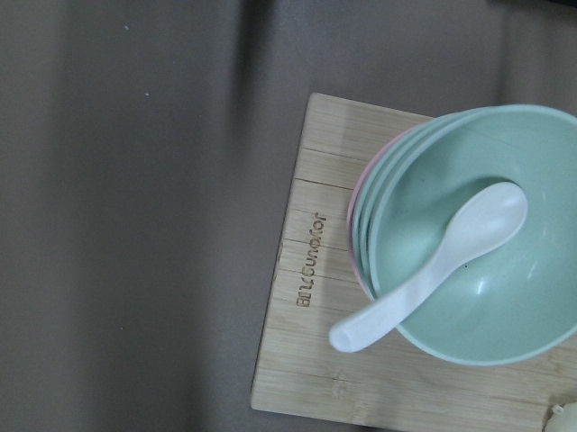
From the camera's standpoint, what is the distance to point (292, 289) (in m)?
0.307

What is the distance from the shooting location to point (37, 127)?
0.302 metres

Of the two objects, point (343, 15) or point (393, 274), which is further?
point (343, 15)

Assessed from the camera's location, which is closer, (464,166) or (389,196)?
(389,196)

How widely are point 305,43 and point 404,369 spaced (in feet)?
0.844

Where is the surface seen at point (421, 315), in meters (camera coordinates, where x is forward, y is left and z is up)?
(0.238, -0.075, -0.058)

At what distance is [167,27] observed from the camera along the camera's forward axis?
11.93 inches

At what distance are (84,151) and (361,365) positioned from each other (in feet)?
0.853

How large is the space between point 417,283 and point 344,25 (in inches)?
8.09

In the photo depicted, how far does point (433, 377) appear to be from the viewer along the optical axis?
319mm

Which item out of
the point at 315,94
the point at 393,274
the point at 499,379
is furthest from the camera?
the point at 499,379

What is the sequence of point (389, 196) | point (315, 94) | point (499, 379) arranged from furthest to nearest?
1. point (499, 379)
2. point (315, 94)
3. point (389, 196)

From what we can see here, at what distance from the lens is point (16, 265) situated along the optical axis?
12.10 inches

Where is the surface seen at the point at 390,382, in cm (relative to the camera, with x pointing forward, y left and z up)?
(31.7, -7.7, -12.8)

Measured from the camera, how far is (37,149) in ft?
0.993

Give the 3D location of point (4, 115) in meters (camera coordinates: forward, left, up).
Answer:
(0.300, 0.205, 0.072)

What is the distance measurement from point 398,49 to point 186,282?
239 millimetres

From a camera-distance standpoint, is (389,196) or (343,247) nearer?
(389,196)

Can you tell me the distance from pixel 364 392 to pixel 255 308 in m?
0.105

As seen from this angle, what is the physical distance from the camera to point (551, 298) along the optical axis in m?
0.232

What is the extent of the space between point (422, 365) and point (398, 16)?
0.872 ft

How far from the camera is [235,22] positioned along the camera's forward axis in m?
0.306

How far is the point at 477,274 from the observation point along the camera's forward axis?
0.258m
